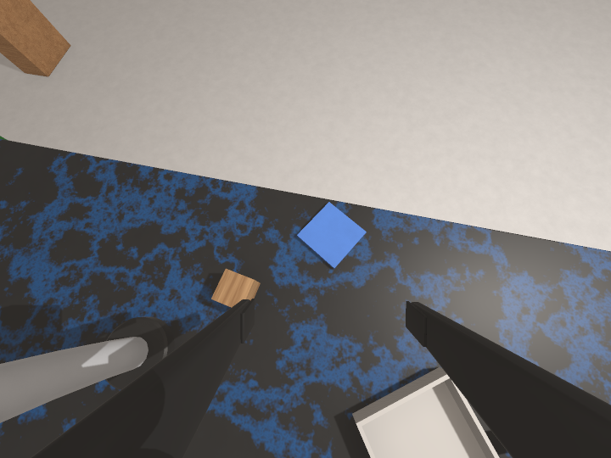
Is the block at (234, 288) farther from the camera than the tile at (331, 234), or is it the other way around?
The tile
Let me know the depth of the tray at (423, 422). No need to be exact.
31 cm
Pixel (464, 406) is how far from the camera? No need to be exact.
30 cm
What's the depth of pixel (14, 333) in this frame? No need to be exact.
36 cm
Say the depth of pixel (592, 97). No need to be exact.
158 cm
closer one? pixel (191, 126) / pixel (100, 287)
Pixel (100, 287)
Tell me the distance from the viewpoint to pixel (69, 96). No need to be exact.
167 cm
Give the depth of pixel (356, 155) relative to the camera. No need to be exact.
148 cm
